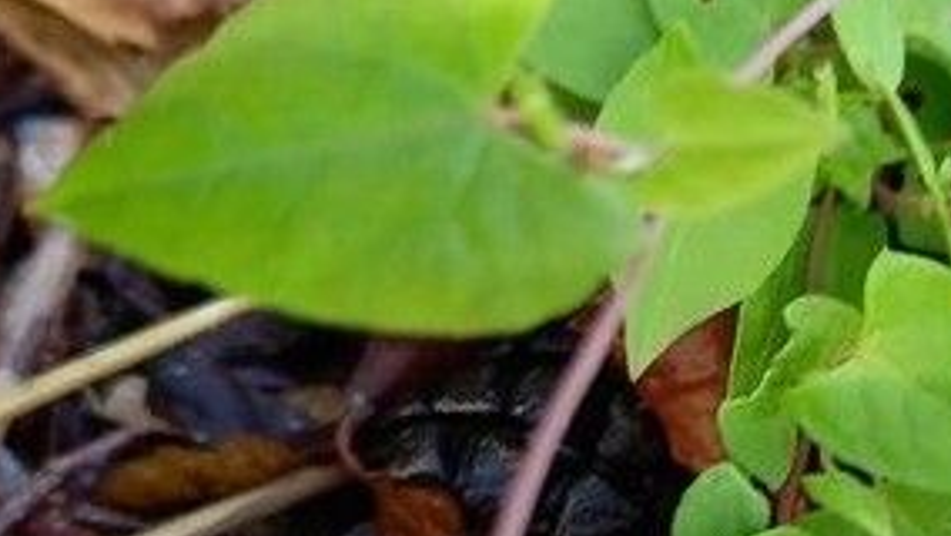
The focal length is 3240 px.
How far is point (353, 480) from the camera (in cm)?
35.7
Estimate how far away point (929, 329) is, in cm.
30.7
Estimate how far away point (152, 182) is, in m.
0.246
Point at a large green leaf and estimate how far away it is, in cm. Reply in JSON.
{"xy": [363, 142], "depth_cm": 24.7}
